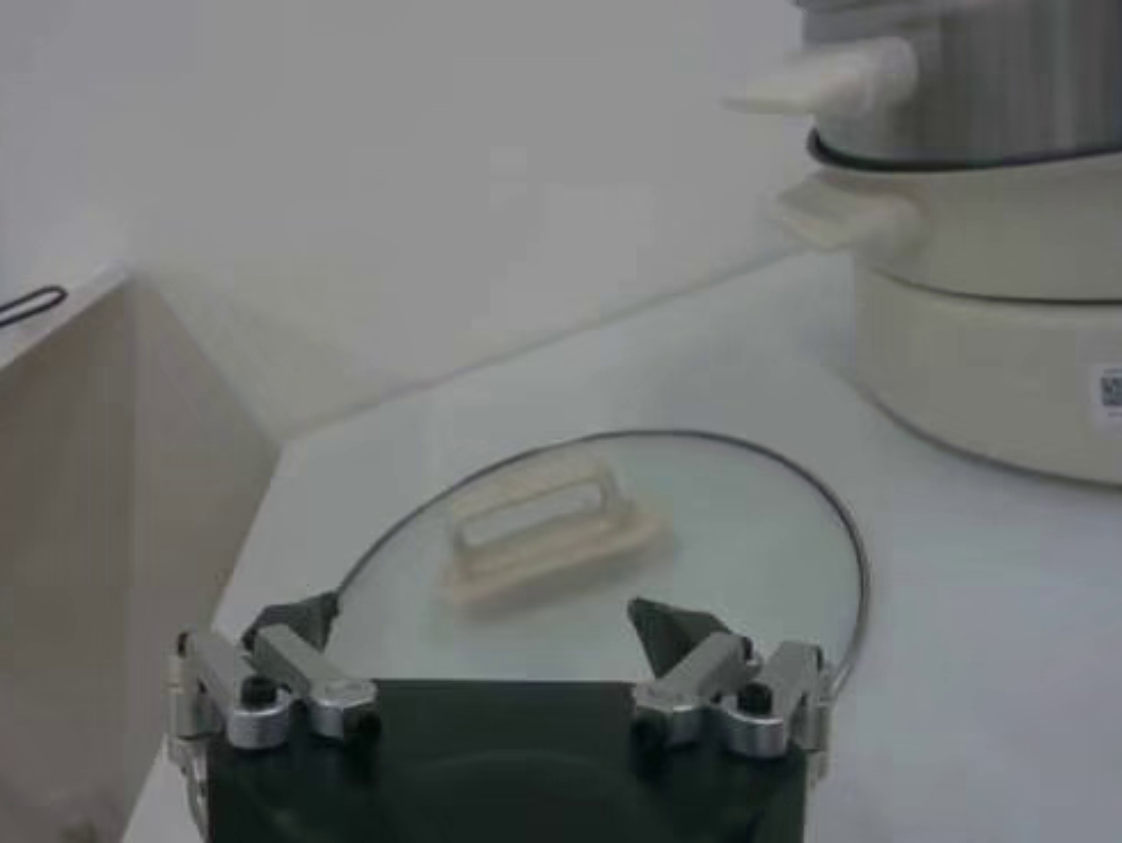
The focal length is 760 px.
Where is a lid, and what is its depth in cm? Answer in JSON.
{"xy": [607, 548], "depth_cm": 35.2}
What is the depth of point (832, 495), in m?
0.37
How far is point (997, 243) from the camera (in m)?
0.29
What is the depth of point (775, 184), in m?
0.61
